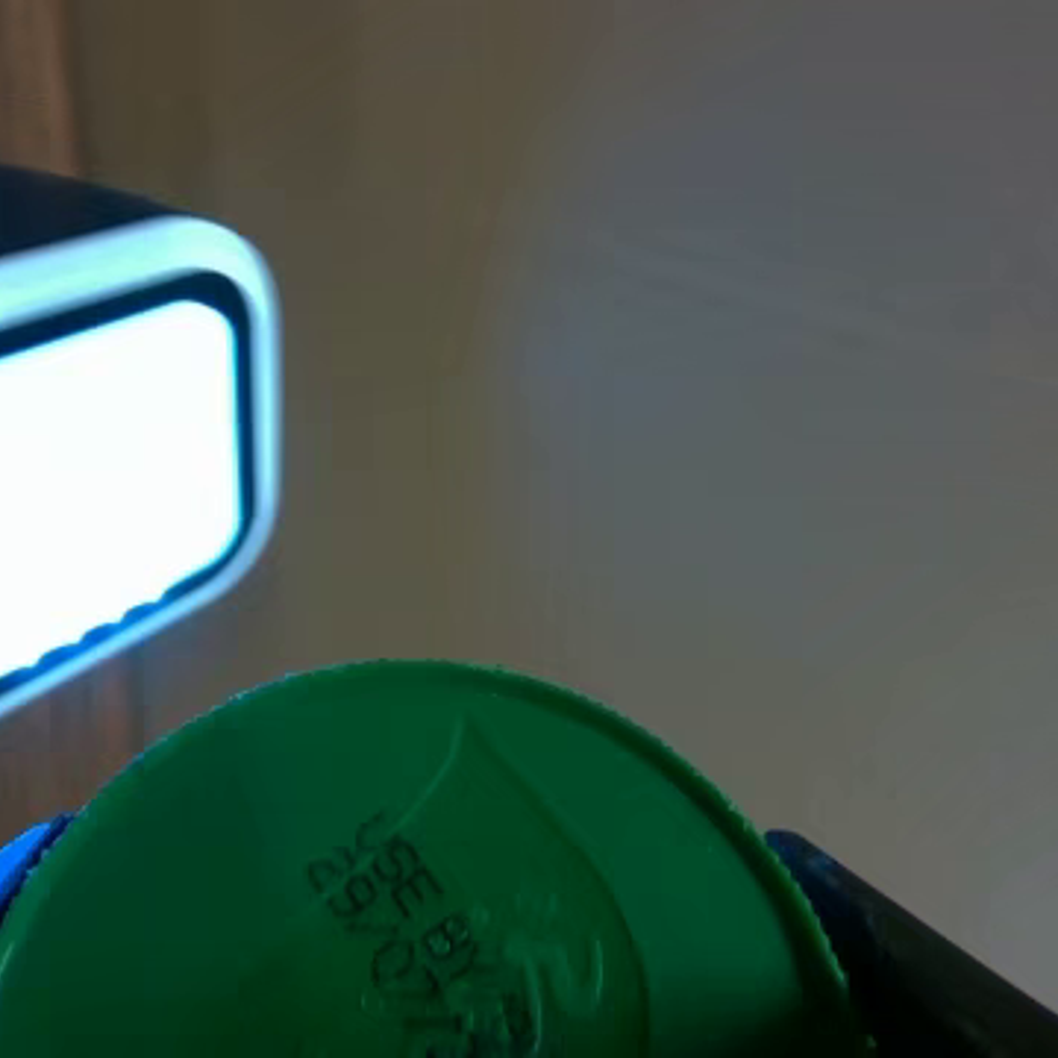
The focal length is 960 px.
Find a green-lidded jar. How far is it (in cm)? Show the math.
Pixel: (409, 865)
Edges: (42, 859), (774, 859)
Size in the image = 774 - 42 = 732 px
True size ≈ 5.6 cm
Distance = focal length * true size / size in the image = 960 * 5.6 / 732 = 7.3 cm
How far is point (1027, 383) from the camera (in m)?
0.183
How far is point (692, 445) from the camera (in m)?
0.220
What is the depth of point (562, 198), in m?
0.204
